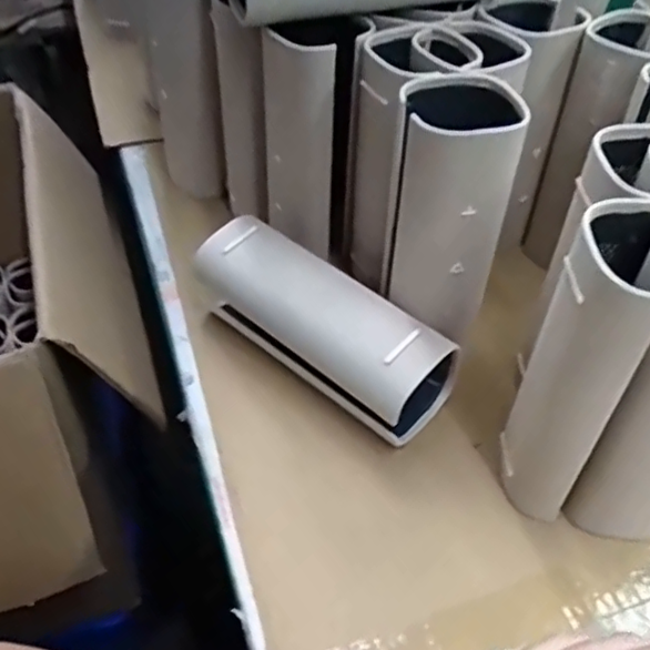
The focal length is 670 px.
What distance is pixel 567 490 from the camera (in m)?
0.364

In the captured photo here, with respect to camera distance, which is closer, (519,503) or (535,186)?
(519,503)

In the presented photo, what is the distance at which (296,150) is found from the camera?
1.578 feet

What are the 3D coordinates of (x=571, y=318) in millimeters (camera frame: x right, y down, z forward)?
(110, -3, 299)

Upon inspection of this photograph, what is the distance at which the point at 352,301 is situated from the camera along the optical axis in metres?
0.428

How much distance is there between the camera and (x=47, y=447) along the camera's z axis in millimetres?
474

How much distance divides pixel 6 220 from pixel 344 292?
65.9 centimetres

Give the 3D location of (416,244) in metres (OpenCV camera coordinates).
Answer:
(0.056, -0.050, 0.412)

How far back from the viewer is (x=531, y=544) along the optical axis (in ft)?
1.257

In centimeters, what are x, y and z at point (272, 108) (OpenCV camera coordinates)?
(-3.7, -15.1, 46.6)

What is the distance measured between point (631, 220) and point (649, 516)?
0.166 metres

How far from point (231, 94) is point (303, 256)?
16.7 centimetres

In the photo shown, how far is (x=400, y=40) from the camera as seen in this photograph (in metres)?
0.435

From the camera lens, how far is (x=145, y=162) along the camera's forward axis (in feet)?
2.170

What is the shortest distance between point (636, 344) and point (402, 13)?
28.2cm

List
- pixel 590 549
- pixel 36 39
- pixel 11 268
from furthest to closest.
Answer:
1. pixel 36 39
2. pixel 11 268
3. pixel 590 549

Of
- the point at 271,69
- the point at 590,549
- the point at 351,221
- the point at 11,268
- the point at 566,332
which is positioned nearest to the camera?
the point at 566,332

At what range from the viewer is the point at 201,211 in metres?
0.606

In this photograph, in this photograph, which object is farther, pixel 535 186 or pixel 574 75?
pixel 535 186

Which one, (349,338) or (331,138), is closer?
(349,338)

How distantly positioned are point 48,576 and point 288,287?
0.290m

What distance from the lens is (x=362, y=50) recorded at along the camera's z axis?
41.9cm
